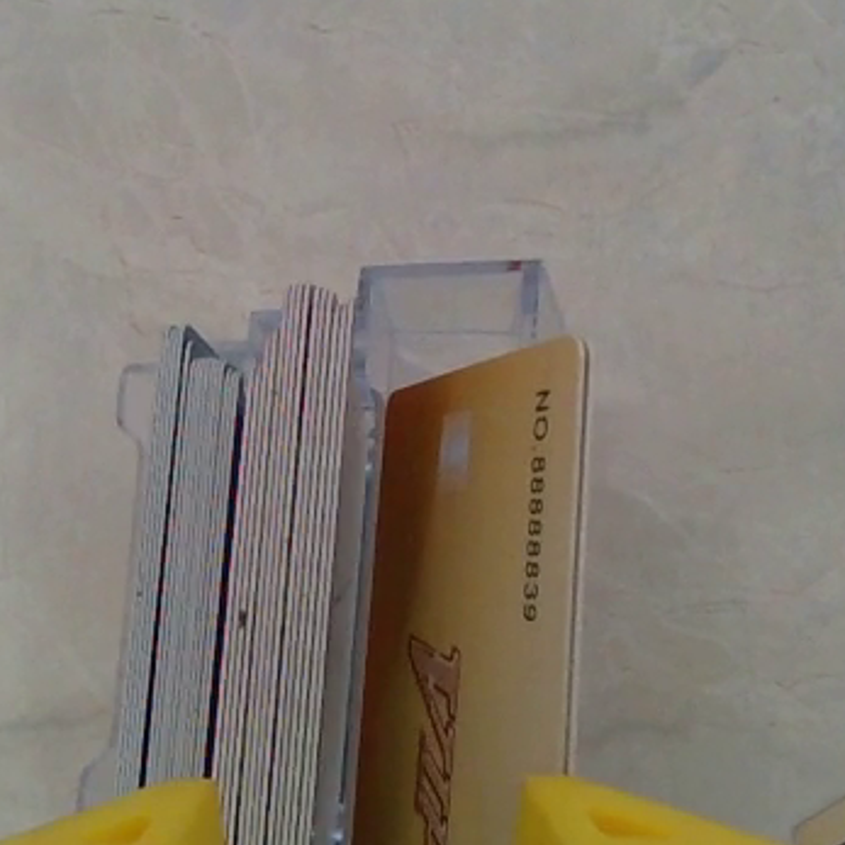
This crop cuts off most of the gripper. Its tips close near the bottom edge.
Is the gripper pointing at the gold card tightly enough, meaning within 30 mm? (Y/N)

Y

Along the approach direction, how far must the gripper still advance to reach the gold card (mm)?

roughly 21 mm

